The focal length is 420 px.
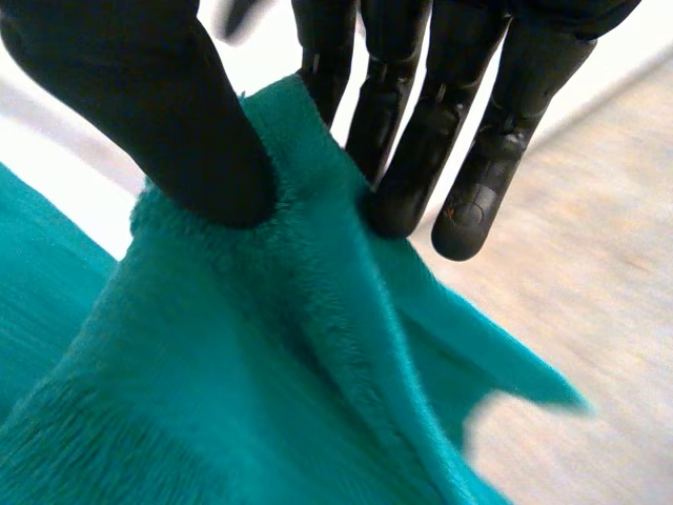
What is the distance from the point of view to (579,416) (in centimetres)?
54.5

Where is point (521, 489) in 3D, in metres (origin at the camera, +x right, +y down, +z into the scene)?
(0.247, 0.315, 0.538)

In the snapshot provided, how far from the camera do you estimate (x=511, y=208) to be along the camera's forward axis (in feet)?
2.529

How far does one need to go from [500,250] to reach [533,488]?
0.373 meters

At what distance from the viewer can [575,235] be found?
2.216 ft

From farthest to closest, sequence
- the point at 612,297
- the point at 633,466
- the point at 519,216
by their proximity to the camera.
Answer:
the point at 519,216 > the point at 612,297 > the point at 633,466

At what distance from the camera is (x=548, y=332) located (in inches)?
24.46

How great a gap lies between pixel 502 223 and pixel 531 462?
1.311 ft

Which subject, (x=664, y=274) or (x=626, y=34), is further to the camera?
(x=626, y=34)

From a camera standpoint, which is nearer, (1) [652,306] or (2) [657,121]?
(1) [652,306]

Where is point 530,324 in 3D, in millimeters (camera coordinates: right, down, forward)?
(307, 117, 641)

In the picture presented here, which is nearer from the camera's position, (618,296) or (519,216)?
(618,296)

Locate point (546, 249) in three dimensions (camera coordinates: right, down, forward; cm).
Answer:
(35.8, 0.1, 69.1)

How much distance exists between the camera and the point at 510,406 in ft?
1.957

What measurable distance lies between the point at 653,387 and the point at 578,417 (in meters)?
0.096

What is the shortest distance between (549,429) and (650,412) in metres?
0.118

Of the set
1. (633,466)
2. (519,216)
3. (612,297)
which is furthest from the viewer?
(519,216)

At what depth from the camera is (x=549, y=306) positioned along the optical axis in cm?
64.0

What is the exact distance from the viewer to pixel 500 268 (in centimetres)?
72.0

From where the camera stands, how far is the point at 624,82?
773mm

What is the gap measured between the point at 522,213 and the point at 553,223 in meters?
0.061

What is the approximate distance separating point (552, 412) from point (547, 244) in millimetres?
273

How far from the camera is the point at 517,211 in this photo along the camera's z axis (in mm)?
759
